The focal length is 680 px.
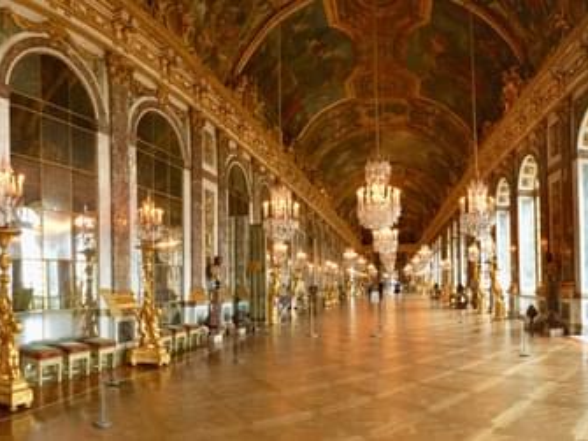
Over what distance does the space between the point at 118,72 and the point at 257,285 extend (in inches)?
447

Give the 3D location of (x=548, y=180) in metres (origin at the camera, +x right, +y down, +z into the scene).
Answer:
(6.70, -1.07, 17.17)

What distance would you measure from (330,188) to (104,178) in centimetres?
3604

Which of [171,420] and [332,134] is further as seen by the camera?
[332,134]

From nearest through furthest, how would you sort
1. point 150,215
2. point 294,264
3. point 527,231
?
point 150,215 < point 527,231 < point 294,264

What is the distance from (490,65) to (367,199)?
9.32 meters

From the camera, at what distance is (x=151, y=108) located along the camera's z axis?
1465 cm

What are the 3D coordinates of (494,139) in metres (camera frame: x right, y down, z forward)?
(7.66, -3.10, 25.22)

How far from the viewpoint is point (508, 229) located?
25873 millimetres

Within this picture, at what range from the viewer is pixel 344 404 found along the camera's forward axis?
7.82m

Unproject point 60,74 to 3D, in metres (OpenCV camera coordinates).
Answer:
(-3.74, -2.37, 11.63)

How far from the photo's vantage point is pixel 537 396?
7905mm

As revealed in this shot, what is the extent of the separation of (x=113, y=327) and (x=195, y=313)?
161 inches

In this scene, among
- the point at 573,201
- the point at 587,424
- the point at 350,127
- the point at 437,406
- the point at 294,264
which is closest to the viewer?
the point at 587,424

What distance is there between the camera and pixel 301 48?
76.7 feet

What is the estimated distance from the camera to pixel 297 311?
29136 millimetres

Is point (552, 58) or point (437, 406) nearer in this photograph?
point (437, 406)

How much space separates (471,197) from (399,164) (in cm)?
3087

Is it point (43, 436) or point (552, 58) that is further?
point (552, 58)

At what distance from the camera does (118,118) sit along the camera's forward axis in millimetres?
13041

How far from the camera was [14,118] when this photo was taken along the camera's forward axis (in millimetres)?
10588

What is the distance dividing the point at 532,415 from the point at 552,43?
12.5 m

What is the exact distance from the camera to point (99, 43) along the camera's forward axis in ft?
41.1
